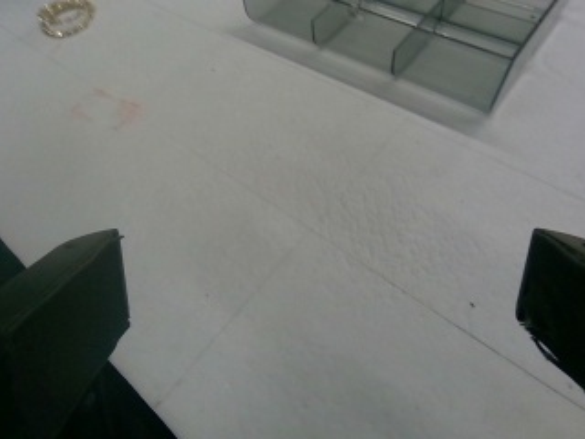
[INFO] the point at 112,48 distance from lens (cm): 30.3
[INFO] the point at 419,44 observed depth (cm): 25.9
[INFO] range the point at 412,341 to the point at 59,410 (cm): 14.5
